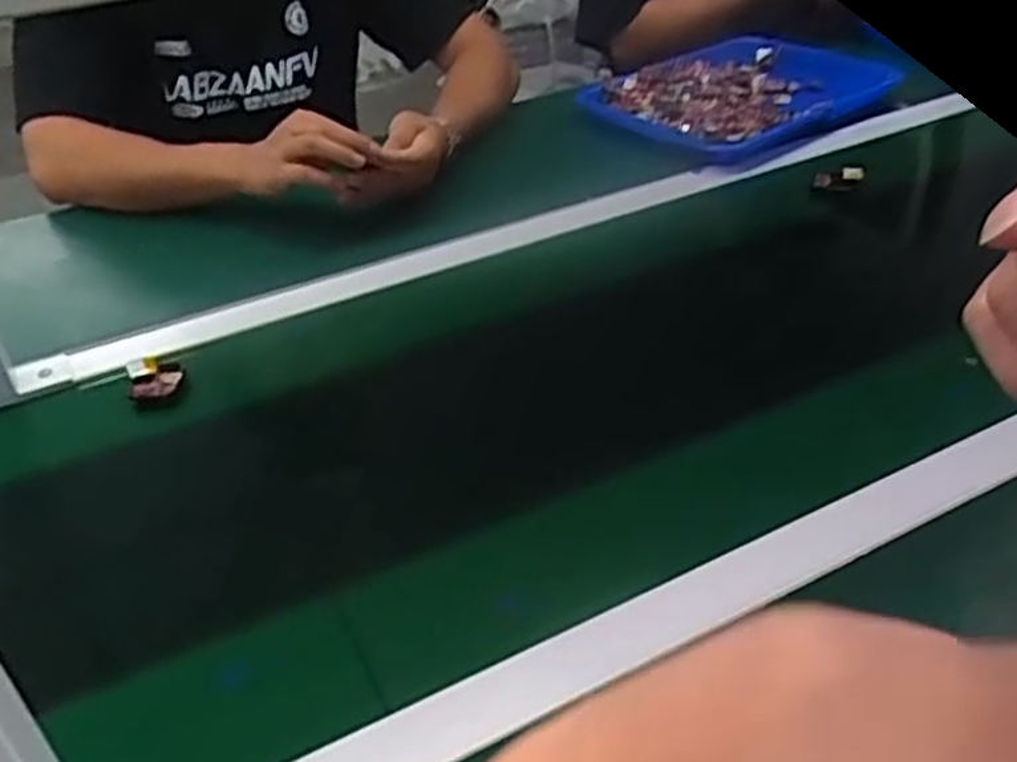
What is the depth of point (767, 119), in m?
1.132
